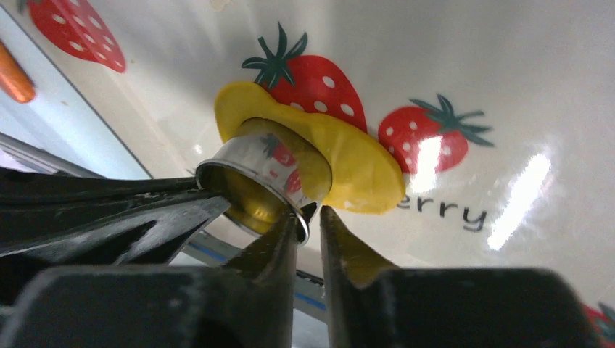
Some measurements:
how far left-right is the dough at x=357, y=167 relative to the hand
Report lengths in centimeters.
Right by 2.1 centimeters.
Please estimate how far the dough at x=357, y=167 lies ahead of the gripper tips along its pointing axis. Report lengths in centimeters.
0.8 centimeters.
